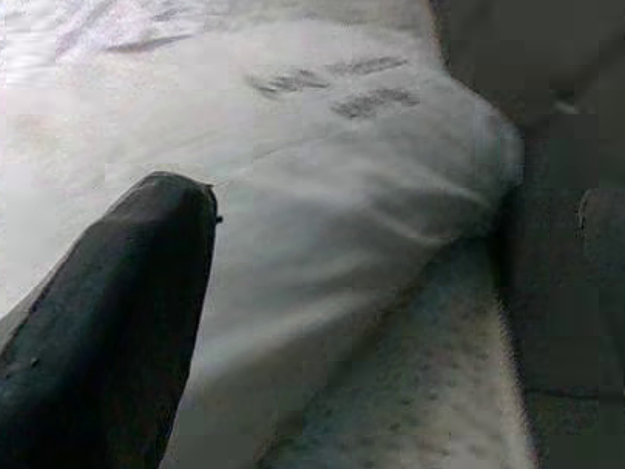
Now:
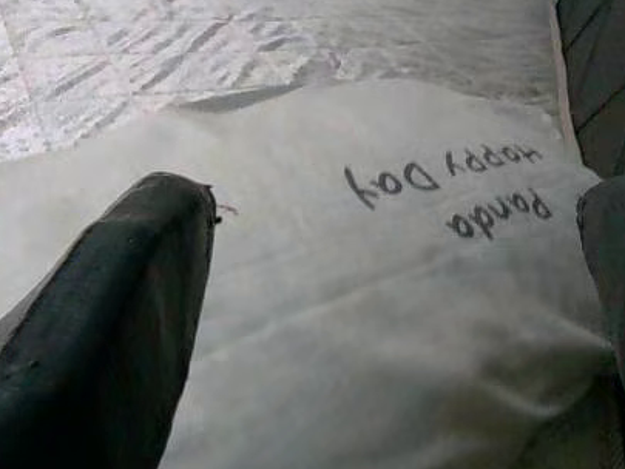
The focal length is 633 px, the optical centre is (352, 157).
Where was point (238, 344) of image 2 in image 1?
hidden
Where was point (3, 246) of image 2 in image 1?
out of view
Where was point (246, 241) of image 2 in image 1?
[181, 128]
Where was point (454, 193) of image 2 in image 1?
[339, 88]
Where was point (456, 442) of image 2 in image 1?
[360, 255]
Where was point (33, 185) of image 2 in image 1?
out of view
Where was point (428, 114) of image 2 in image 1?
[312, 39]
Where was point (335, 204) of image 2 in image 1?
[247, 100]
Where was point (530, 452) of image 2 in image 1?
[424, 294]
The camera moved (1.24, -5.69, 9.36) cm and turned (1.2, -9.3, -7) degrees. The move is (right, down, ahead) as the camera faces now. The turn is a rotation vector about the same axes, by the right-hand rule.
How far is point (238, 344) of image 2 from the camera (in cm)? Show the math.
Match in image 1: hidden, so can't triangulate
Estimated depth ≈ 25.8 cm
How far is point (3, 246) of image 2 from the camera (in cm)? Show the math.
Match in image 1: out of view, so can't triangulate
Estimated depth ≈ 27.7 cm
